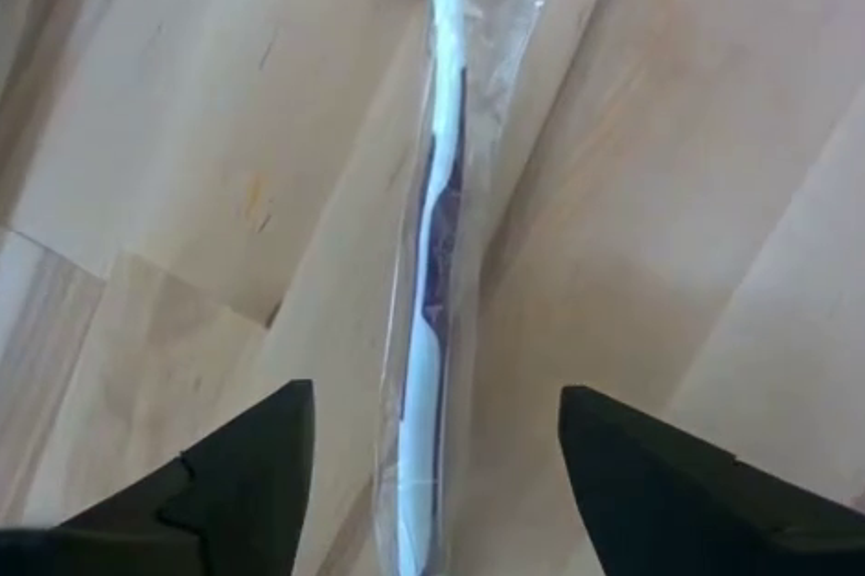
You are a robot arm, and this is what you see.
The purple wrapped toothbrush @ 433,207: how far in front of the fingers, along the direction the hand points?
2.8cm

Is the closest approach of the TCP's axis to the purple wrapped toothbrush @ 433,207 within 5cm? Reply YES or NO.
YES

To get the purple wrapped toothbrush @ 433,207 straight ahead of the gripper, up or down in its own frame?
up

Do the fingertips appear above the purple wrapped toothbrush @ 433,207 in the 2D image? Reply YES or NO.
NO

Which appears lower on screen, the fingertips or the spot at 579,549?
the spot at 579,549

